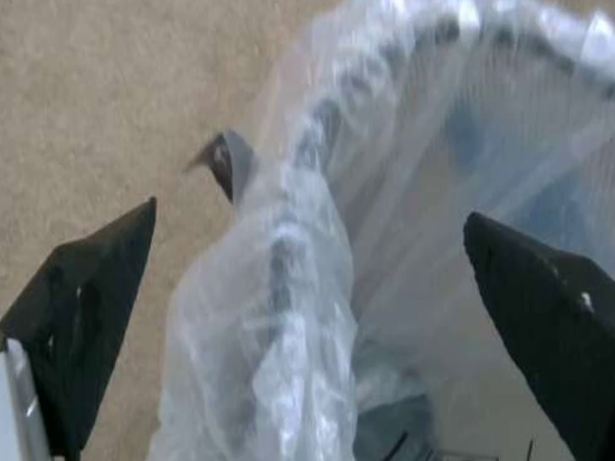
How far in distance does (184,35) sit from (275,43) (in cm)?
11.6

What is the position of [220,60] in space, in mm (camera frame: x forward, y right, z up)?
(495, -108, 158)

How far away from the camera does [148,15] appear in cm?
48.8

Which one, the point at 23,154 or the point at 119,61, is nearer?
the point at 23,154

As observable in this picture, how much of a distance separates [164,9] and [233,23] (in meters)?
0.087

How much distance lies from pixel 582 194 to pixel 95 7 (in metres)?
0.507

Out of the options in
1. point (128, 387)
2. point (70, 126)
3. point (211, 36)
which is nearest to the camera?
point (128, 387)

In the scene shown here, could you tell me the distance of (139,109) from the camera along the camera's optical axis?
43.8 centimetres

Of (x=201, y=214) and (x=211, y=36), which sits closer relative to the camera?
(x=201, y=214)

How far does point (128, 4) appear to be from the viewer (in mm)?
485

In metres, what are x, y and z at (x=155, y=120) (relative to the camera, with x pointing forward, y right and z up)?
(0.438, -0.169, 0.091)

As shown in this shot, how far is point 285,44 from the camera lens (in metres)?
0.533

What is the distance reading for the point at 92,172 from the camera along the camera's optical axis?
393 mm

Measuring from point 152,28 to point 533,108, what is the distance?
422 mm

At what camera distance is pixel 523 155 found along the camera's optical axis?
0.250 metres

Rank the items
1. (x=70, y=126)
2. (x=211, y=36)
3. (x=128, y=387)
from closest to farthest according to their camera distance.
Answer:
(x=128, y=387), (x=70, y=126), (x=211, y=36)

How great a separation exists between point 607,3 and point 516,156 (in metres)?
0.716

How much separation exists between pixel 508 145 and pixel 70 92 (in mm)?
420

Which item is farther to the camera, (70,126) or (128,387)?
(70,126)

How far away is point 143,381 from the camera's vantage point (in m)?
0.346

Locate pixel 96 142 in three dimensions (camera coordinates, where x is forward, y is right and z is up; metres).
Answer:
(0.407, -0.220, 0.069)

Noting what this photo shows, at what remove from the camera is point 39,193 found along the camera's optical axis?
14.53 inches

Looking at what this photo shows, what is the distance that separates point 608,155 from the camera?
0.233 m
